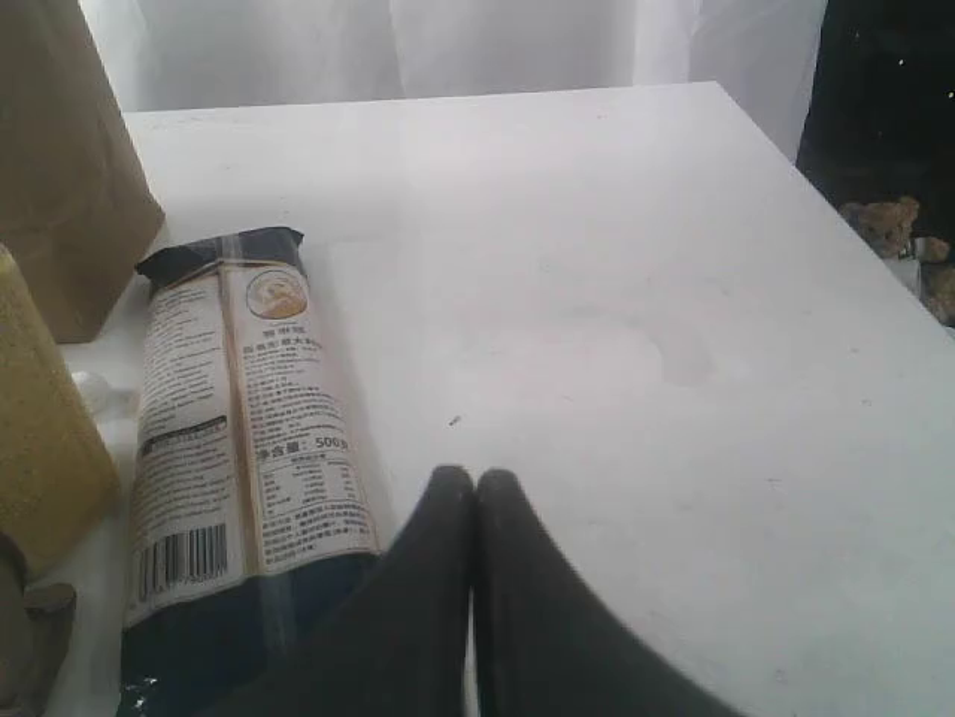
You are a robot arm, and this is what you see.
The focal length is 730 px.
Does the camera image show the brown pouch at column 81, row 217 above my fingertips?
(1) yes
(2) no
1
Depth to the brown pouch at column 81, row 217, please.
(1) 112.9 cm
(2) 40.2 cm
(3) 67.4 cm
2
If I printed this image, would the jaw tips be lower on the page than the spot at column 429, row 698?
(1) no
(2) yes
1
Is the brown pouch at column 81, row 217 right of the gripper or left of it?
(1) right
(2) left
2
